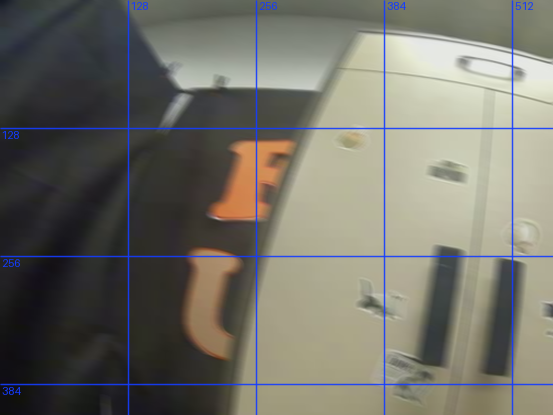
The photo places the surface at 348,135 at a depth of 0.498 metres.
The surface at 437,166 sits 0.429 metres from the camera.
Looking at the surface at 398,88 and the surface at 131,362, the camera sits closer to the surface at 398,88.
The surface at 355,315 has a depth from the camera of 0.375 metres.
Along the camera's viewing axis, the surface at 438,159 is 0.434 metres out.
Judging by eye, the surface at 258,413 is 0.357 metres from the camera.
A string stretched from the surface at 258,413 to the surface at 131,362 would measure 0.741 metres.
